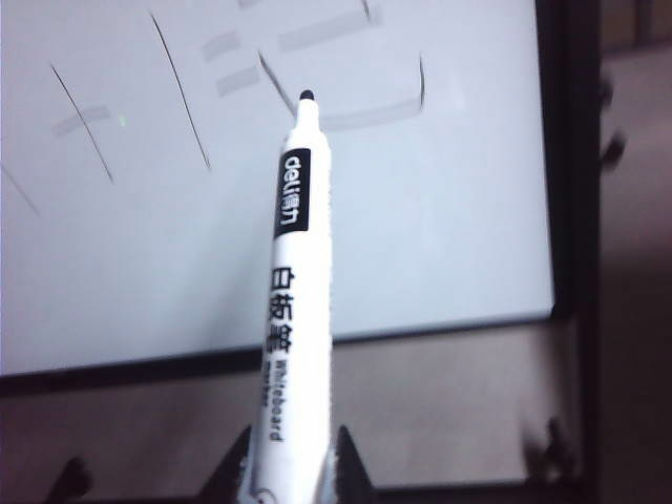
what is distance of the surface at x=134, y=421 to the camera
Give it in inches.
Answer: ~61.2 in
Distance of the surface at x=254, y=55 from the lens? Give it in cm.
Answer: ~36.3 cm
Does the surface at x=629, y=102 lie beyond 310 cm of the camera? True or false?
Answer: false
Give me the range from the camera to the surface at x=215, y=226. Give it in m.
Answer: ~0.462 m
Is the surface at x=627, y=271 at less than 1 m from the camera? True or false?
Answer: false
